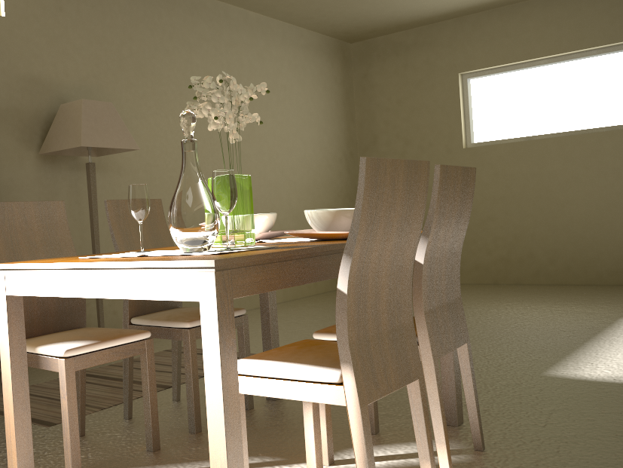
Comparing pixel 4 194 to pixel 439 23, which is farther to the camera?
pixel 439 23

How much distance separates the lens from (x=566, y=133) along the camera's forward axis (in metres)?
7.00

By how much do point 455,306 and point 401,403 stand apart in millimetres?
858

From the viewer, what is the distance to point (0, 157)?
4470 mm

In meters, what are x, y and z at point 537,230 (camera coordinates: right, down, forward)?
(2.38, -0.03, 7.14)

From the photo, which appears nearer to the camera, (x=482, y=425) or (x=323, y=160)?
(x=482, y=425)

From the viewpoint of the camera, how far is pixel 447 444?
7.12 feet

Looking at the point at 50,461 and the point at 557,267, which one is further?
the point at 557,267

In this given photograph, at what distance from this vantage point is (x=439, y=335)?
224 cm

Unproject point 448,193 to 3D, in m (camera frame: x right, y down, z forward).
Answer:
(0.45, -0.13, 2.20)

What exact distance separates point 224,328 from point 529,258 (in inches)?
242

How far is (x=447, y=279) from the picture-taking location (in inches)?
92.8

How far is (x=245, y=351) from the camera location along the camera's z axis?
122 inches

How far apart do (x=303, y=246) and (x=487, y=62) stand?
6.00 m

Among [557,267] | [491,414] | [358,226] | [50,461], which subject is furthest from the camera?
[557,267]

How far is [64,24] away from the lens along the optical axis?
4.91 metres

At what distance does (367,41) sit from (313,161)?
5.89 ft

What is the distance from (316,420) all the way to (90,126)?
3030mm

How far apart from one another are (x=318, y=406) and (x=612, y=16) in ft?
19.4

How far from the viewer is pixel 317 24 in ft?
24.2

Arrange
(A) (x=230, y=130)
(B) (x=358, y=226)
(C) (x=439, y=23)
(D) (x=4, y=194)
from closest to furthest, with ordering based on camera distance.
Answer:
(B) (x=358, y=226) < (A) (x=230, y=130) < (D) (x=4, y=194) < (C) (x=439, y=23)

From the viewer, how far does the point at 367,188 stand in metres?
1.66

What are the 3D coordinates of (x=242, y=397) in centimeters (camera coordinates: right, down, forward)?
(-20, 47, 193)
